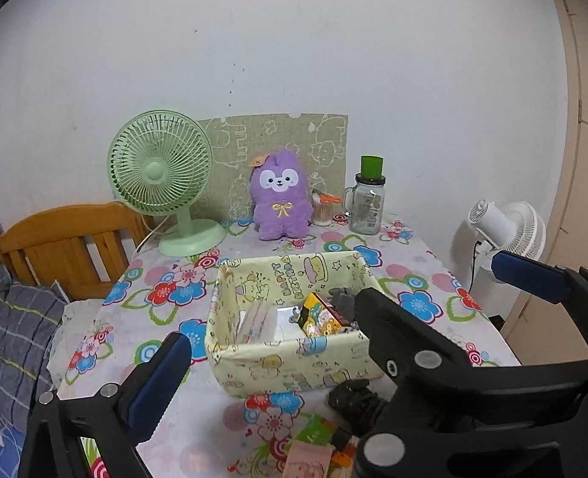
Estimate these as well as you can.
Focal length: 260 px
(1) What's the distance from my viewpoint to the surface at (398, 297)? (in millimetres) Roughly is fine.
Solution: 414 millimeters
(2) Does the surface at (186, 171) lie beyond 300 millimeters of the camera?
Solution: yep
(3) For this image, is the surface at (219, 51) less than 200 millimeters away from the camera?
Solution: nope
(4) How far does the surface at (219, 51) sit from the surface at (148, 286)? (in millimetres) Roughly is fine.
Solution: 576 millimeters
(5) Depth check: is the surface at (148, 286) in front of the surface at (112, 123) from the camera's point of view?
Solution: yep
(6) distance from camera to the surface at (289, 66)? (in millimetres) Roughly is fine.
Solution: 553 millimeters
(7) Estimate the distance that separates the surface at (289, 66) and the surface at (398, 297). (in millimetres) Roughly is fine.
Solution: 584 millimeters
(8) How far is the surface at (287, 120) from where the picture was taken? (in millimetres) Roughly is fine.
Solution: 620 millimeters
